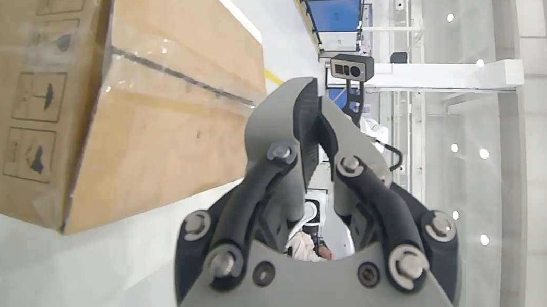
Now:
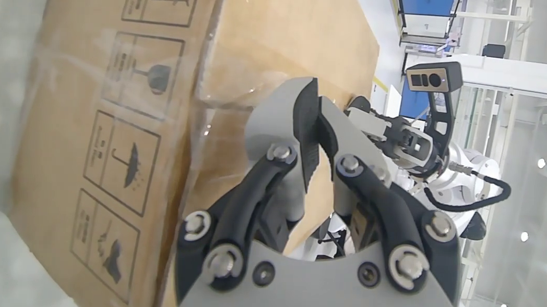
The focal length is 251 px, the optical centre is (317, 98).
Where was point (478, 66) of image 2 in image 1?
[389, 72]
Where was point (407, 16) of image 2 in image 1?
[321, 34]
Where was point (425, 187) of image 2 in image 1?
hidden
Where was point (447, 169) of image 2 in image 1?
hidden
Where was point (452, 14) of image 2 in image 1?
[359, 29]
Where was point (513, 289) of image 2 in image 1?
hidden
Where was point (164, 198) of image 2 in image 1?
[72, 107]
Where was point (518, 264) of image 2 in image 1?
hidden
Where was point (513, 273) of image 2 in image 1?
hidden
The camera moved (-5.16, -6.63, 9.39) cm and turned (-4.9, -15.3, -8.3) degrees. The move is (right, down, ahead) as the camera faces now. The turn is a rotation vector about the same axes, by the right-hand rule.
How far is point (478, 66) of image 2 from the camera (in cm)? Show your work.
In image 1: (389, 72)
Lens distortion: small
Without the rotation = (389, 72) rotated by (4.9, 15.3, 8.3) degrees = (476, 63)
Parallax in y = 63 - 66 = -3 px, too small to triangulate
Depth by eye: about 537.0 cm
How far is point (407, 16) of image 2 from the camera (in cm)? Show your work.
In image 1: (321, 34)
Lens distortion: small
Without the rotation = (321, 34) rotated by (4.9, 15.3, 8.3) degrees = (403, 13)
Parallax in x = 403 - 407 = -4 px, too small to triangulate
Depth by eye: about 512.2 cm
